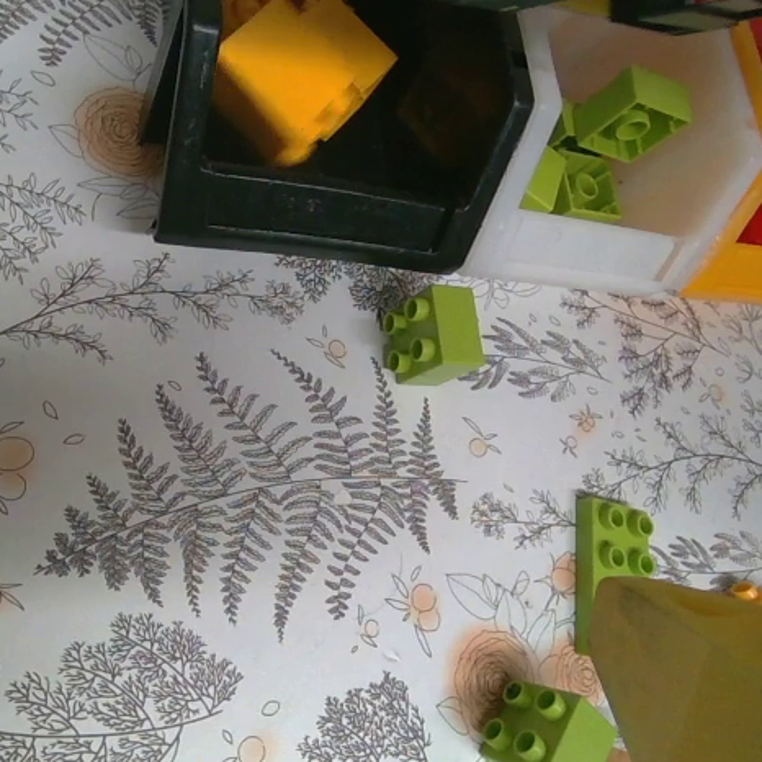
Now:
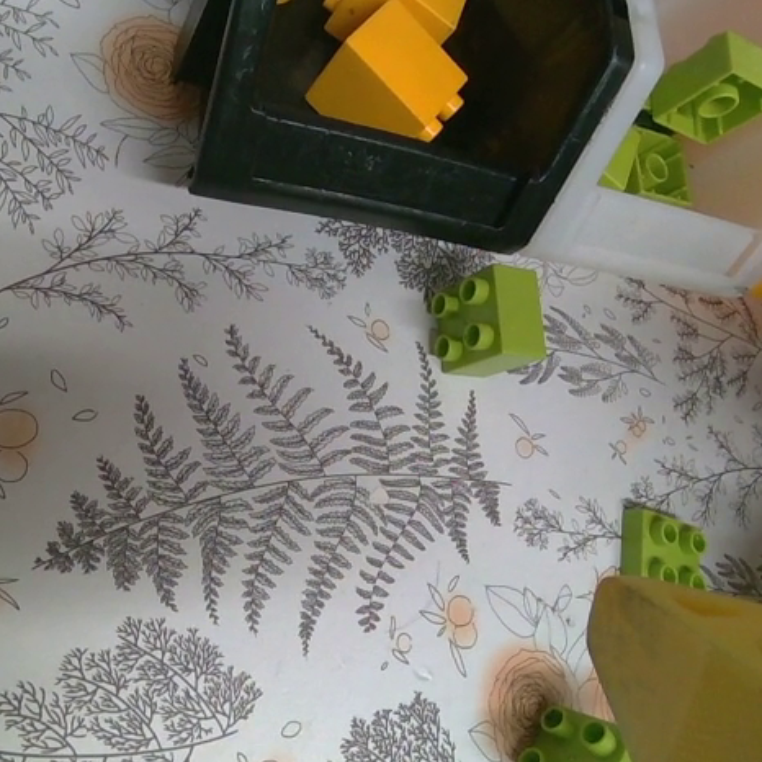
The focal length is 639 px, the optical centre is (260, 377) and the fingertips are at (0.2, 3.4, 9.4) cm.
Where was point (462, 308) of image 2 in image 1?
[409, 325]
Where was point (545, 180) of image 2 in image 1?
[469, 209]
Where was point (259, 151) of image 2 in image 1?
[210, 202]
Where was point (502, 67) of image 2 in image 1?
[428, 115]
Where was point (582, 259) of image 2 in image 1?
[517, 274]
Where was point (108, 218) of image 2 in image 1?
[87, 266]
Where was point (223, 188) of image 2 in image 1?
[183, 236]
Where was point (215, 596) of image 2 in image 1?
[196, 592]
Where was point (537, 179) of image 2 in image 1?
[462, 208]
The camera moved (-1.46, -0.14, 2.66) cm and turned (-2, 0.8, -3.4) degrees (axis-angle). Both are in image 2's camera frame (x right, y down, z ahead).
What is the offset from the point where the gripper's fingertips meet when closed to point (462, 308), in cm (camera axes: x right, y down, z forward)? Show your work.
In image 1: (409, 325)
Lens distortion: small
With the camera's turn undone = (409, 325) rotated by (2, -0.8, 3.4) degrees = (404, 311)
Parallax in x = 404 - 462 = -58 px
Pixels from centre = 404 - 260 = 144 px
Depth = (focal length * move right - pixels from centre * move ahead) / parallax = (639 * (-1.46) - 144 * 2.66) / (-58) = (-932.94 - 383.04) / (-58) = -1315.98 / (-58) = 22.7 cm
Right of the camera = (x - centre x) * depth / focal length = (462 - 260) * 22.7 / 639 = 7.2 cm
Down from the camera = (y - centre y) * depth / focal length = (308 - 377) * 22.7 / 639 = -2.5 cm
From the fingertips = (right, down, depth) - fingertips = (7.2, -2.5, 22.7) - (0.2, 3.4, 9.4) = (7.0, -5.9, 13.3) cm
If I closed now, would that point be between the fingertips? no
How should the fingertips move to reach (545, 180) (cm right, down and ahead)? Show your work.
In image 1: (469, 209)
Lens distortion: small
With the camera's turn undone = (469, 209) rotated by (2, -0.8, 3.4) degrees = (471, 198)
Parallax in x = 471 - 545 = -74 px
Pixels from centre = 471 - 260 = 211 px
Depth = (focal length * move right - pixels from centre * move ahead) / parallax = (639 * (-1.46) - 211 * 2.66) / (-74) = (-932.94 - 561.26) / (-74) = -1494.2 / (-74) = 20.2 cm
Right of the camera = (x - centre x) * depth / focal length = (545 - 260) * 20.2 / 639 = 9.0 cm
Down from the camera = (y - centre y) * depth / focal length = (180 - 377) * 20.2 / 639 = -6.2 cm
From the fingertips = (right, down, depth) - fingertips = (9.0, -6.2, 20.2) - (0.2, 3.4, 9.4) = (8.8, -9.6, 10.8) cm
If I closed now, would that point be between the fingertips? no
